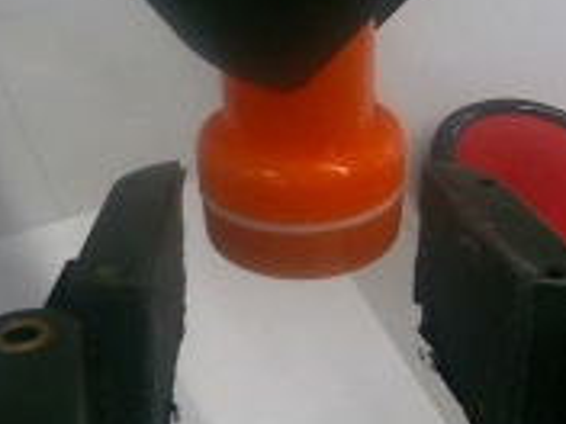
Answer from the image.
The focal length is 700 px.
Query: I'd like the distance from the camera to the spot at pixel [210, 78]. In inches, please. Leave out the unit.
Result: 9.3
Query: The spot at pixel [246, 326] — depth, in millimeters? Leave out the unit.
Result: 183
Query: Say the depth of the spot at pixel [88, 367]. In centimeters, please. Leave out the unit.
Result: 7.2
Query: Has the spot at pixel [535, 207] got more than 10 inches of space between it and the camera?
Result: no
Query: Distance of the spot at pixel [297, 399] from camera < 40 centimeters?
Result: yes
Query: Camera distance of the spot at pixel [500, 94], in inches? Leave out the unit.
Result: 10.2
